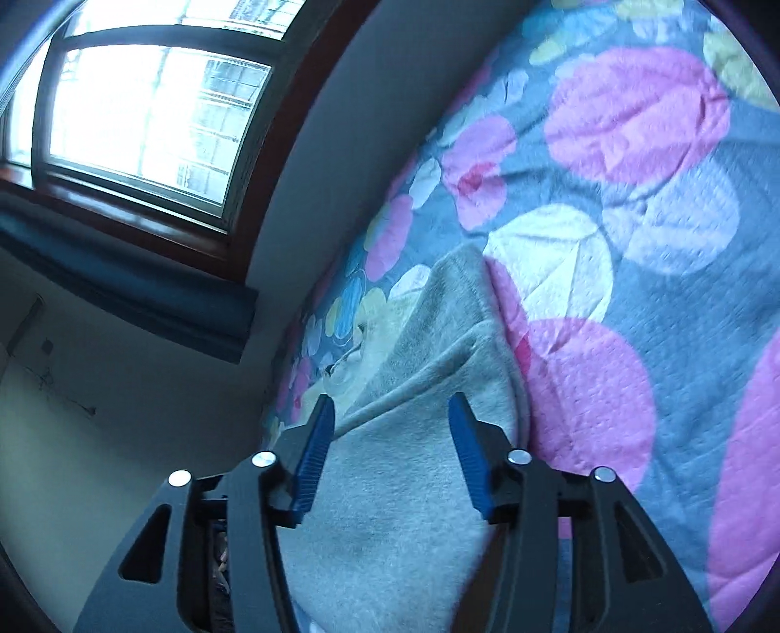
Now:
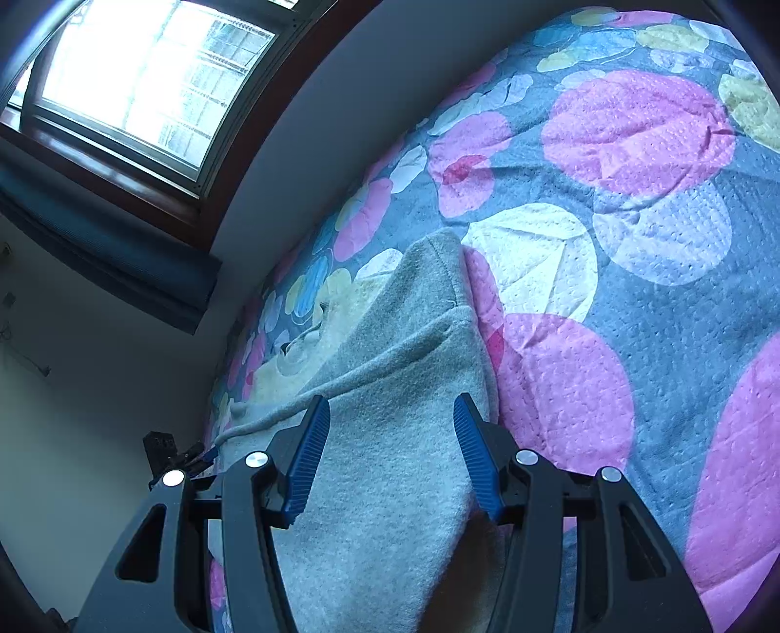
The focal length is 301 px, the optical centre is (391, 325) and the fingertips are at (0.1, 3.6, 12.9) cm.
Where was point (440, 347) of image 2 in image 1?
[469, 362]
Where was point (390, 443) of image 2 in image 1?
[432, 454]
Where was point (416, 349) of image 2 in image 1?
[447, 365]
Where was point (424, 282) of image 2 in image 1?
[452, 299]
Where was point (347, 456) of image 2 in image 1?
[394, 469]
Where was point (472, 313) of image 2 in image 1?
[496, 325]
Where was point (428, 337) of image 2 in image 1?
[457, 353]
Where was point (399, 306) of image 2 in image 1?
[431, 323]
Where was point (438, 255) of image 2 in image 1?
[461, 271]
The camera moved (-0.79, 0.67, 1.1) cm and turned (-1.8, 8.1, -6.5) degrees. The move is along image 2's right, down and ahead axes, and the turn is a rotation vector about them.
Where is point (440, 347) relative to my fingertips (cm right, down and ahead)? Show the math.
Match in image 1: (469, 362)
Lens distortion: too large to triangulate
Depth by eye ≈ 16.9 cm
Right of the camera = (x − centre x) × depth / focal length = (440 − 391) × 16.9 / 301 = 2.8 cm
Down from the camera = (y − centre y) × depth / focal length = (347 − 325) × 16.9 / 301 = 1.2 cm
From the fingertips = (right, down, depth) − fingertips = (2.8, 1.2, 16.9) − (0.1, 3.6, 12.9) = (2.7, -2.4, 4.0) cm
If I closed now, would that point be between the fingertips? no
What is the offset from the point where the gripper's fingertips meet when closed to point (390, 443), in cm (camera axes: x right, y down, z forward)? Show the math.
Match in image 1: (432, 454)
Lens distortion: too large to triangulate
Depth by eye ≈ 17.6 cm
Right of the camera ≈ -0.1 cm
Down from the camera ≈ 7.4 cm
From the fingertips = (right, down, depth) − fingertips = (-0.1, 7.4, 17.6) − (0.1, 3.6, 12.9) = (-0.2, 3.8, 4.7) cm
If I closed now, would that point be between the fingertips? no
